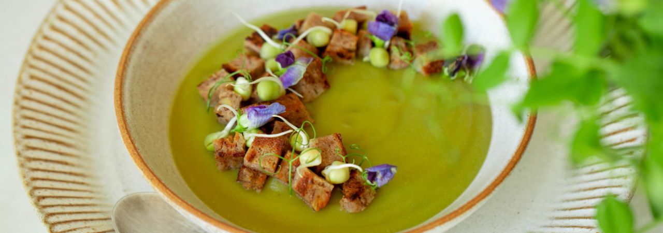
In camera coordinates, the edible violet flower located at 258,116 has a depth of 31.2 cm.
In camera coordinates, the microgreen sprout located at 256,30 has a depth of 36.4 cm.
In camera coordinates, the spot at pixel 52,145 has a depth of 32.1 cm.
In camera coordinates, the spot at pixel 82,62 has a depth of 35.0 cm.
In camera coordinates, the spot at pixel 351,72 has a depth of 35.4 cm.
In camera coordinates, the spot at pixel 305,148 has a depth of 31.3 cm.
